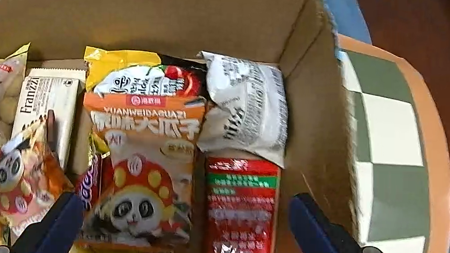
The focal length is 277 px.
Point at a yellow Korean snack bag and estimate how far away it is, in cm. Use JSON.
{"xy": [137, 74], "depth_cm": 24.8}
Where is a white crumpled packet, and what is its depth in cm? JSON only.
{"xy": [245, 105], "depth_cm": 20.9}
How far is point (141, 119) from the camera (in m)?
0.188
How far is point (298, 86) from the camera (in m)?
0.212
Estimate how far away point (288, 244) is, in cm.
19.6
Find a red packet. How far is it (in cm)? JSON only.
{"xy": [241, 232], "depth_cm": 21.8}
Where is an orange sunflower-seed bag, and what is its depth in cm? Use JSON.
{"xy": [147, 169], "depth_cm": 18.0}
